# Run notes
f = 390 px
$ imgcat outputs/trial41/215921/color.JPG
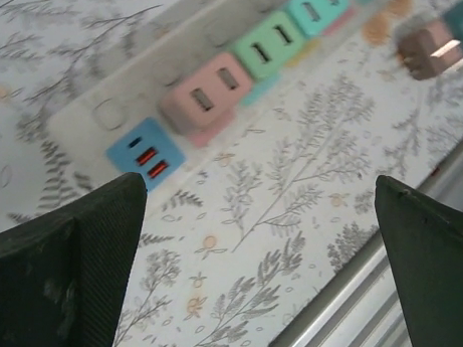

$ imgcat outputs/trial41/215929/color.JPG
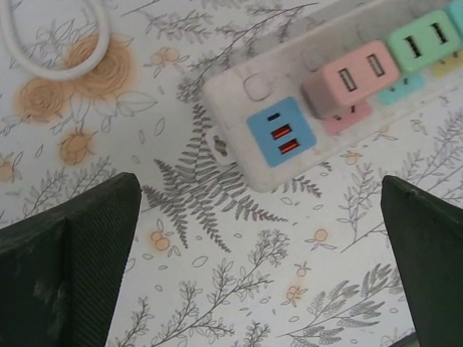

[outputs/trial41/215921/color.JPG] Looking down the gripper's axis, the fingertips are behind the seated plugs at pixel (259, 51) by 0.09 meters.
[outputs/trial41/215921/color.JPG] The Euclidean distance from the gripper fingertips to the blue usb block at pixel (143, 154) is 0.10 meters.
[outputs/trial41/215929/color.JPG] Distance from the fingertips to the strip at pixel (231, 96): 0.10 meters.
